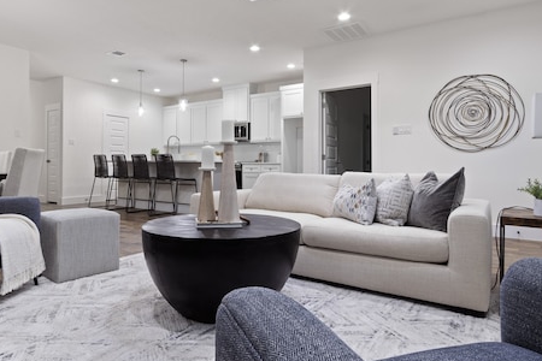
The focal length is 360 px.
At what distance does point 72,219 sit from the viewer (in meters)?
2.49

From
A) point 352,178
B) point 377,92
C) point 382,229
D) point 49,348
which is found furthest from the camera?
point 377,92

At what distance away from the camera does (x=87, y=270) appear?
2.60 metres

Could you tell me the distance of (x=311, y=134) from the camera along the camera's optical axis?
18.1 feet

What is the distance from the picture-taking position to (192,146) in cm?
882

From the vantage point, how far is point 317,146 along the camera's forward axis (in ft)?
17.9

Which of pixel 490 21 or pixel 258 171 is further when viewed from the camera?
pixel 258 171

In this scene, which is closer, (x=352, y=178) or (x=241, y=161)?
(x=352, y=178)

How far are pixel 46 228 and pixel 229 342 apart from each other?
247 centimetres

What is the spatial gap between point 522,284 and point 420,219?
1569mm

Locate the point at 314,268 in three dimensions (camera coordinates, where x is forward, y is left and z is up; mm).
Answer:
(2610, -302, -619)

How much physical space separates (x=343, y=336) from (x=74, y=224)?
1.94 meters

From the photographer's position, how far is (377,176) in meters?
3.07

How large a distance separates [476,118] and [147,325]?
4.20m

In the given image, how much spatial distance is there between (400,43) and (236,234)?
13.4ft

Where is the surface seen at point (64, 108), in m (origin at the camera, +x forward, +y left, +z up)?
(6.93, 4.25, 1.47)

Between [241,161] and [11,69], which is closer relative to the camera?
[11,69]

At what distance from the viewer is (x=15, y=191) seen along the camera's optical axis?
3.10m

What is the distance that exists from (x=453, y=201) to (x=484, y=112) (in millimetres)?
2465

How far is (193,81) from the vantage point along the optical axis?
24.7 ft

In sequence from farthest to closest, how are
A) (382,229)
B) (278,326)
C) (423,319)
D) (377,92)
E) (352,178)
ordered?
(377,92) > (352,178) > (382,229) > (423,319) > (278,326)

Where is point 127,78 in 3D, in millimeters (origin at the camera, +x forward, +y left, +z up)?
(7244, 3078, 2175)

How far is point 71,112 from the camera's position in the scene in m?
7.08
